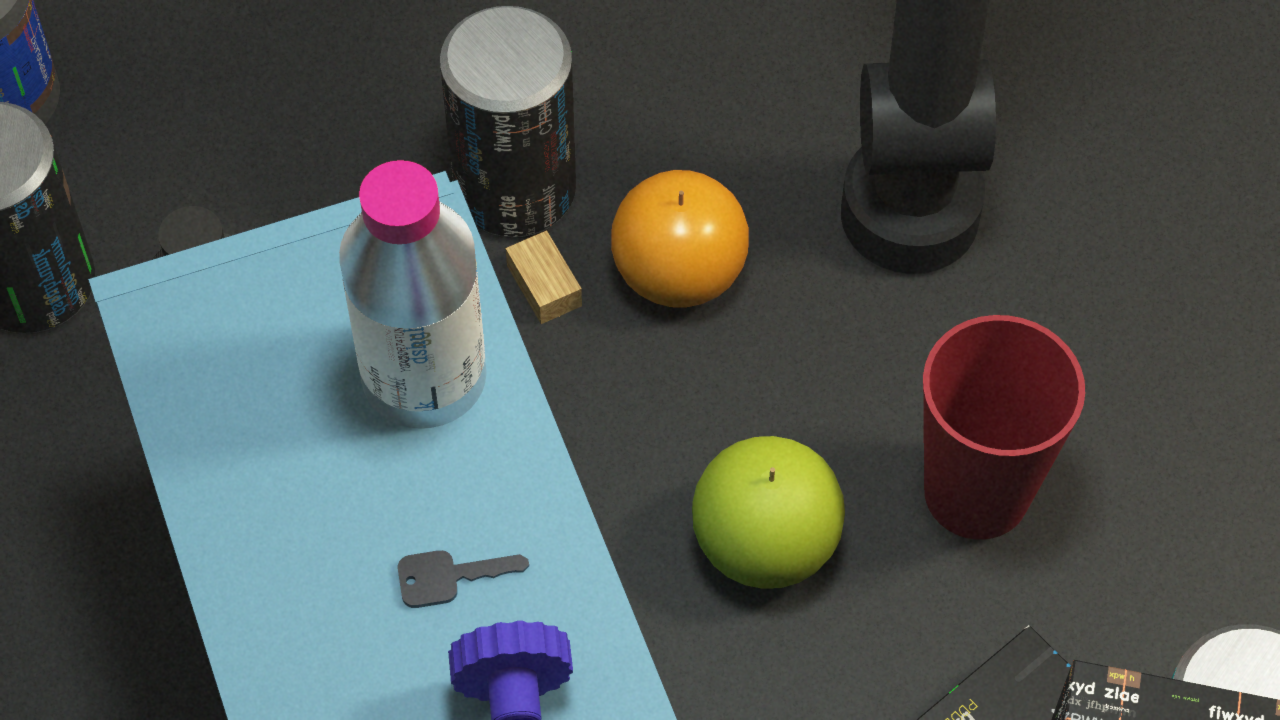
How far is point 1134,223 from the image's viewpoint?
138.5 cm

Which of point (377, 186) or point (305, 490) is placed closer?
point (377, 186)

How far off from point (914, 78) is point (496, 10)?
0.215 m

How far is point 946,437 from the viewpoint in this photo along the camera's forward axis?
1.200 m

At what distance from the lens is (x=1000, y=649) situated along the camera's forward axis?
121.9 centimetres

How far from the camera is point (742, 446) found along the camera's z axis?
1248 mm

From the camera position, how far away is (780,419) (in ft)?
4.343

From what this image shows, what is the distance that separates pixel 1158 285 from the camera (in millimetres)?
1365

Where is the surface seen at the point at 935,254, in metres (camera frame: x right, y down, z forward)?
(0.155, -0.055, 1.350)

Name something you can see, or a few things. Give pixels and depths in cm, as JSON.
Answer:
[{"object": "key", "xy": [446, 575], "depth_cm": 105.4}, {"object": "block", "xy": [544, 277], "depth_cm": 134.6}]

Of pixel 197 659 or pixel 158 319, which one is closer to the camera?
pixel 158 319

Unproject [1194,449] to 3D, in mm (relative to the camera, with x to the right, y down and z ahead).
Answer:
(283, 46, 1316)

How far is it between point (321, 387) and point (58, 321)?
0.966ft

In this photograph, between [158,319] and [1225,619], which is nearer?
[158,319]

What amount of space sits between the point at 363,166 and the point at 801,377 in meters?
0.268

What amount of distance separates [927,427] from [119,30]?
0.530 meters

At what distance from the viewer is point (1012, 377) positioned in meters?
1.258

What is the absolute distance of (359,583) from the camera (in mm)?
1056
